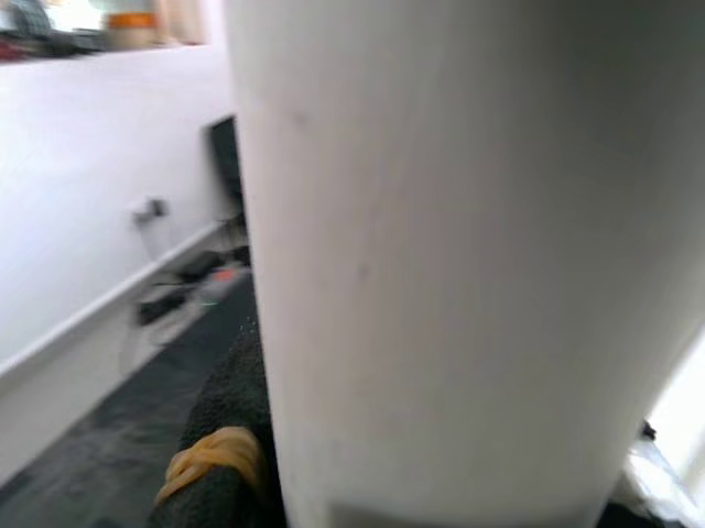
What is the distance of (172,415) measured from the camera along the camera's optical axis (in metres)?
0.31

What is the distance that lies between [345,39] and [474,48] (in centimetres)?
1.3

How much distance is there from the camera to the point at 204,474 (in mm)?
63

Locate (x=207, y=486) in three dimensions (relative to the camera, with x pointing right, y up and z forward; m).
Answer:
(-0.021, -0.032, 0.062)

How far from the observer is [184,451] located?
0.221ft

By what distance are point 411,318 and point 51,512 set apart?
0.31 meters

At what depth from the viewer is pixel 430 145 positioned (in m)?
0.04

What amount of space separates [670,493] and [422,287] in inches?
2.05

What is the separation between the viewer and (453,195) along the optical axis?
0.04m

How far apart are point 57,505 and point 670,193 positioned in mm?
332

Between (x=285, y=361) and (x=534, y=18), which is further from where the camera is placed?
(x=285, y=361)

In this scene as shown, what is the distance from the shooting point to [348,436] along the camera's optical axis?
0.193 feet

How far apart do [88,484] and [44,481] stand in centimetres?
3.0

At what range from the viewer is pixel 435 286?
0.159 feet

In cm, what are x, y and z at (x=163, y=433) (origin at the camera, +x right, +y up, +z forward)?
(-12.8, -11.6, 29.3)

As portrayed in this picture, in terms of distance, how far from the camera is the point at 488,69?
0.04m

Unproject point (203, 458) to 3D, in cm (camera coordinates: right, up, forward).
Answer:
(-2.2, -2.9, 6.5)

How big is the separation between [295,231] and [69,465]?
1.037 ft

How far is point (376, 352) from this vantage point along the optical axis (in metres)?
0.05
